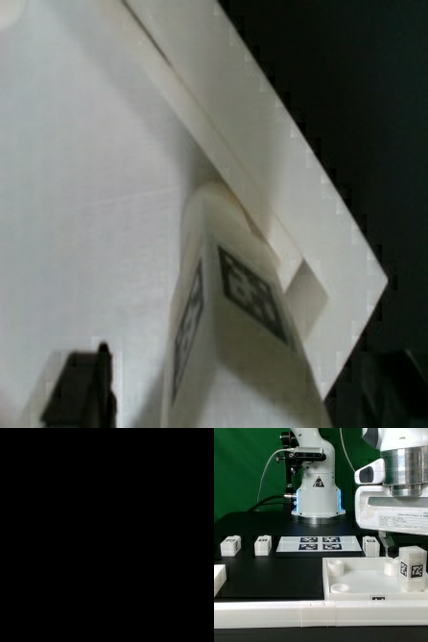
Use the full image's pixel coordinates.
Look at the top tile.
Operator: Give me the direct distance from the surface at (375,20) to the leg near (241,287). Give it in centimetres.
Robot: 10.5
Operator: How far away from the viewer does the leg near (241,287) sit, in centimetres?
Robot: 8.5
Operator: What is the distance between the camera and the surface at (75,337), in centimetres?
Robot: 14.9
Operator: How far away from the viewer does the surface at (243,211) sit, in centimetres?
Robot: 13.0
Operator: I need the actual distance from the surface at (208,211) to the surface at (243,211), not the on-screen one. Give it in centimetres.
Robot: 2.1
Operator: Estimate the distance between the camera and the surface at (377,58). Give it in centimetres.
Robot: 14.2
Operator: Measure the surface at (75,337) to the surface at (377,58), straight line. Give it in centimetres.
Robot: 16.3
